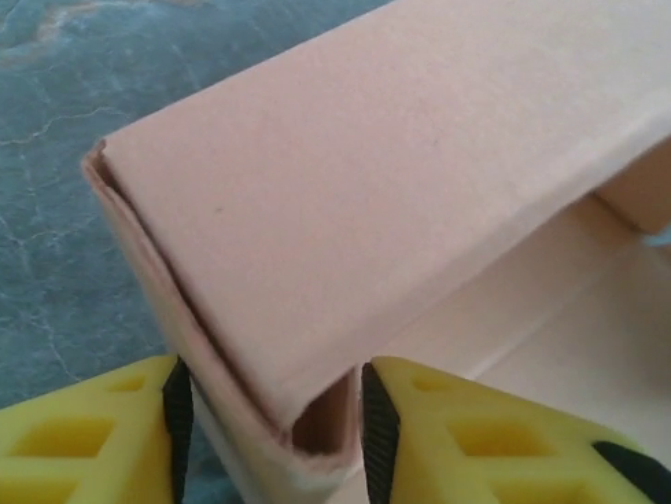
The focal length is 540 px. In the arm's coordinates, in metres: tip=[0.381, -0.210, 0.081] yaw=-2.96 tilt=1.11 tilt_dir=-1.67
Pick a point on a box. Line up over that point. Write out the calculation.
Box: pixel (430, 168)
Going straight down, the gripper lands at: (278, 382)
Offset right in the image ≈ 0.009 m
Offset up in the image ≈ 0.027 m
Image right, in the arm's axes = (cos(yaw), sin(yaw)) = (cos(-2.96), sin(-2.96)) = (-0.984, -0.181)
Image up, in the arm's axes = (-sin(yaw), cos(yaw)) = (0.181, -0.984)
Move = offset right × image right + offset up × image up = 0.009 × (-0.984, -0.181) + 0.027 × (0.181, -0.984) = (-0.004, -0.028) m
Goal = tip + move = (0.381, -0.210) + (-0.004, -0.028) = (0.377, -0.238) m
Length of the move = √((-0.004)² + (-0.028)²) = 0.028 m
Lined up before moving (within 0.02 m)? 0.028 ≥ 0.02, so no
